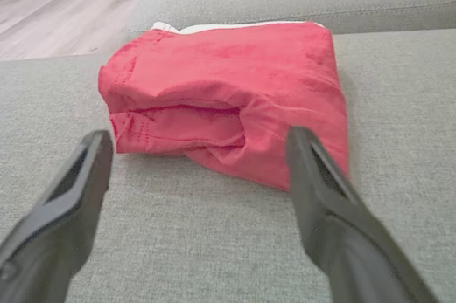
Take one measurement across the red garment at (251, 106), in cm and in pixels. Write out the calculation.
Physical size: about 14.7 cm
Opposite edges: (109, 109), (345, 105)
Size in the image = sqrt((345 - 109)^2 + (109 - 105)^2) = 236 px
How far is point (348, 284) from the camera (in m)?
0.073
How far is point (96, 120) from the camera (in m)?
0.336
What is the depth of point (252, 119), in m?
0.231
